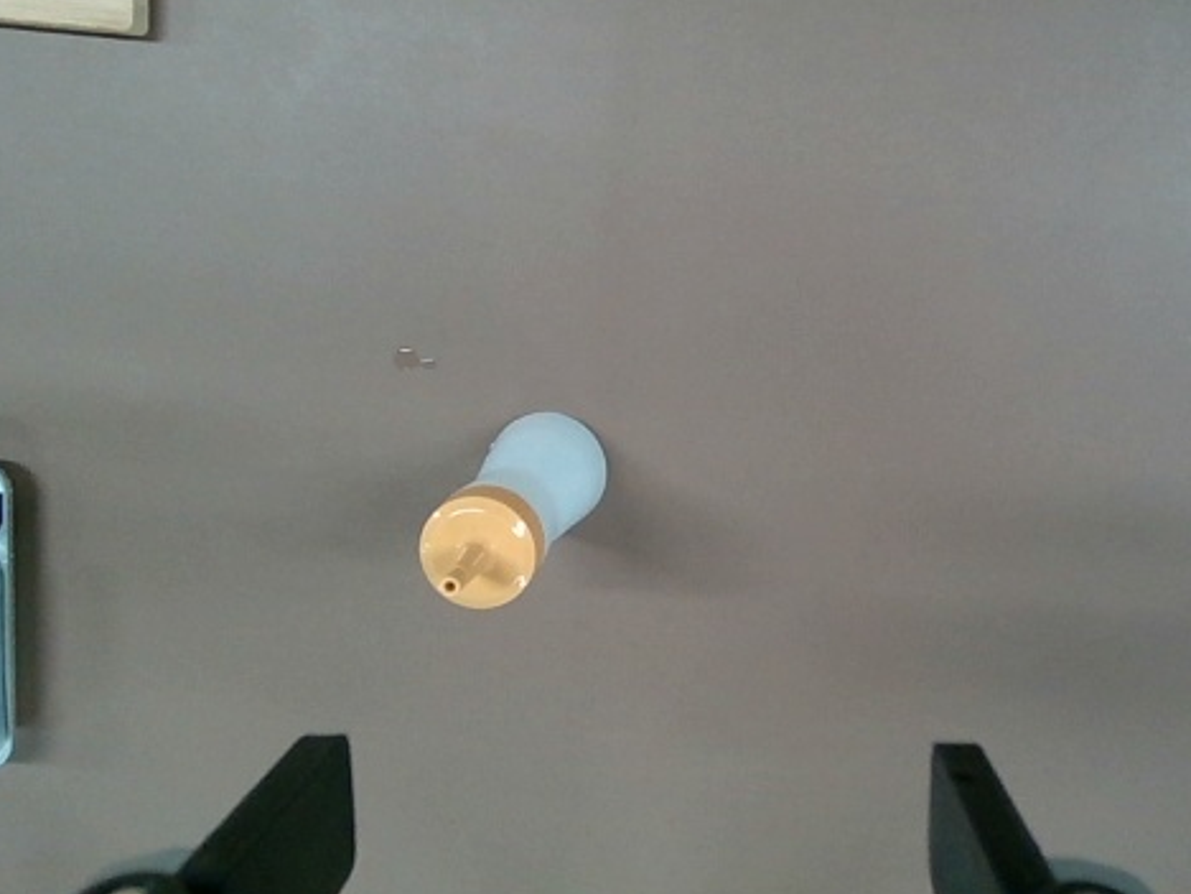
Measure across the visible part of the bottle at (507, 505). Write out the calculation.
True size ~ 4.6 cm
Edge pixels: (475, 478), (551, 542)
Apparent size = sqrt((551 - 475)**2 + (542 - 478)**2) = 99 px
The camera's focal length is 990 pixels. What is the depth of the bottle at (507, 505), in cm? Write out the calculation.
Depth = focal length * true size / apparent size = 990 * 4.6 / 99 = 46.0 cm
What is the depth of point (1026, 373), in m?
0.577
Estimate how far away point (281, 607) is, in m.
0.619
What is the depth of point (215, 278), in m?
0.583
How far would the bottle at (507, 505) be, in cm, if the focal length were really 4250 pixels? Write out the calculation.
Depth = focal length * true size / apparent size = 4250 * 4.6 / 99 = 197.5 cm
